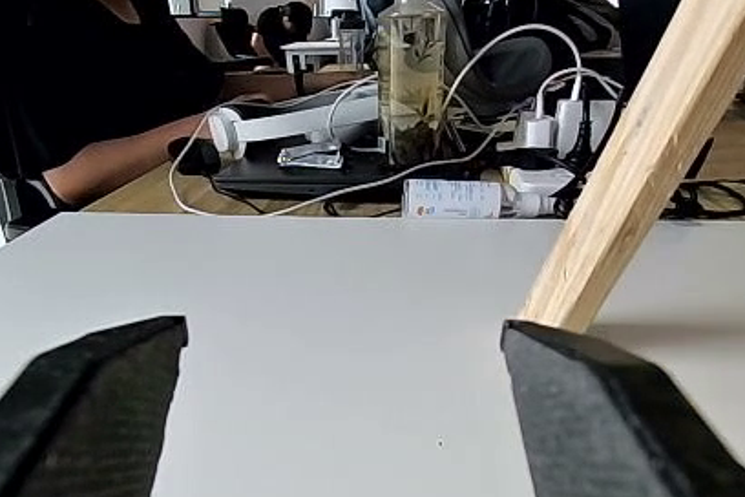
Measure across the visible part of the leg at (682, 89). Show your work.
Real span ≈ 3.8 cm
Opposite edges: (649, 71), (723, 112)
Span in pixels = √((723 - 649)² + (112 - 71)²) = 85 px
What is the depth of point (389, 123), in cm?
58.2
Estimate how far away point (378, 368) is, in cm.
29.1
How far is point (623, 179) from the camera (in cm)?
25.8
